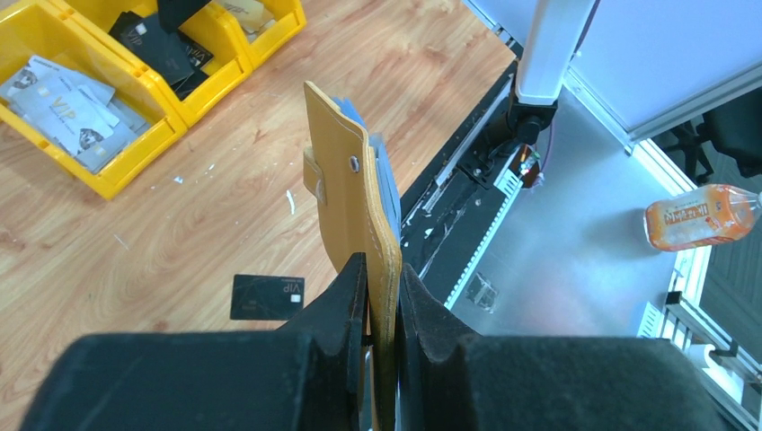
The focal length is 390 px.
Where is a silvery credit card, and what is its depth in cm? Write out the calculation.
Position in the image: (62, 114)
Opposite edges: (36, 82), (88, 147)
Apparent size = sqrt((88 - 36)^2 + (147 - 82)^2) = 83 px
Actual size: about 8.5 cm
Distance from the camera = focal length * actual size / apparent size = 390 * 8.5 / 83 = 39.9 cm
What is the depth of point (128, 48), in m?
0.468
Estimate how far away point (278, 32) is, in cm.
53.5
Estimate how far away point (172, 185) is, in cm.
46.4
